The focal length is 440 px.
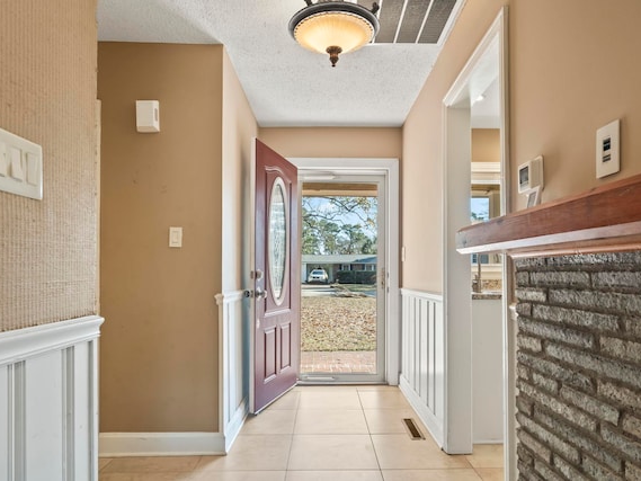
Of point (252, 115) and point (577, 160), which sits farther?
point (252, 115)

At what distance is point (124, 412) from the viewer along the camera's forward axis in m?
2.60

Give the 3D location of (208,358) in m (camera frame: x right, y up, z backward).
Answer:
(-0.67, -0.71, -2.63)

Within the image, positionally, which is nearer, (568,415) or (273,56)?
(568,415)

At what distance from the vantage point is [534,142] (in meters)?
1.49

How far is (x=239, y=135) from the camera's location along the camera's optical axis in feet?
10.6

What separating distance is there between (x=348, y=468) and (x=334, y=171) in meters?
2.66

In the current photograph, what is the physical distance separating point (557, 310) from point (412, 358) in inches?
99.3

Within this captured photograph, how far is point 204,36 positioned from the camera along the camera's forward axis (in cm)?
257

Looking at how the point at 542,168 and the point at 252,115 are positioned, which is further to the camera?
the point at 252,115

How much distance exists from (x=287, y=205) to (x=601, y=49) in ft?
9.67

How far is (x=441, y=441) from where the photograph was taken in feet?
8.61

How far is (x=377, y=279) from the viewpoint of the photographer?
14.1 ft

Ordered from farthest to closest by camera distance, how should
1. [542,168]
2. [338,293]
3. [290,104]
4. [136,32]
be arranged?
[338,293], [290,104], [136,32], [542,168]

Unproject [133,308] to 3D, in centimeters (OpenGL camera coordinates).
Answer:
(-112, -40, -263)

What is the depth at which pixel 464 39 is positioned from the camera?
2.24 metres

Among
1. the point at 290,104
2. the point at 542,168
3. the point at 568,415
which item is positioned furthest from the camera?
the point at 290,104

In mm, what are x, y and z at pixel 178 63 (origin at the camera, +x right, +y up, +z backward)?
(-862, 1075, -2664)

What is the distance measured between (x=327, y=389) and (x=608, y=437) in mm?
3270

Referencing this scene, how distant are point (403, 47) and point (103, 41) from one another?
1.82 m

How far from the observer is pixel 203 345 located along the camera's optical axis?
104 inches

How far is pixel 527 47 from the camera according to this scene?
1.53 m

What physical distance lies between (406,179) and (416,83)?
0.97 metres
